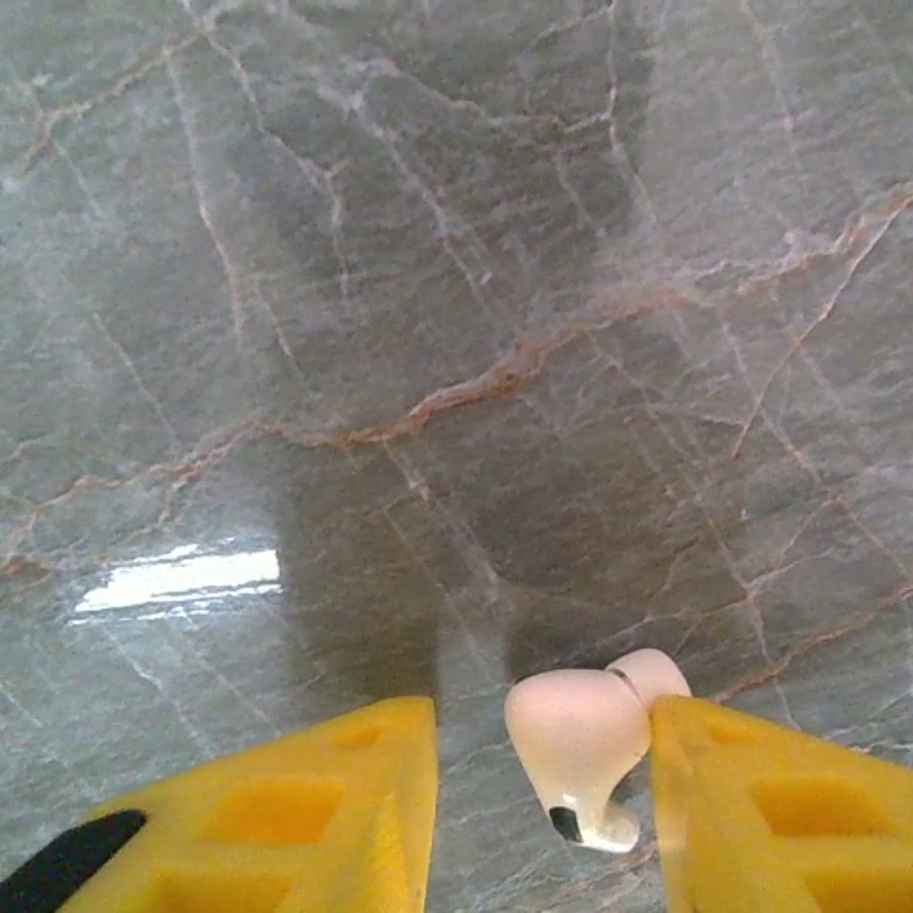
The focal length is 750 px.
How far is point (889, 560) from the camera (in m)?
0.09
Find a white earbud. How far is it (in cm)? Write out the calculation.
Location: (575, 721)
Opposite edges: (552, 822), (608, 667)
Size in pixels = sqrt((608 - 552)^2 + (822 - 667)^2) = 165 px
Actual size: about 2.0 cm
Distance from the camera = focal length * actual size / size in pixels = 750 * 2.0 / 165 = 9.1 cm
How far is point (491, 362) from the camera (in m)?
0.08
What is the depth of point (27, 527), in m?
0.08
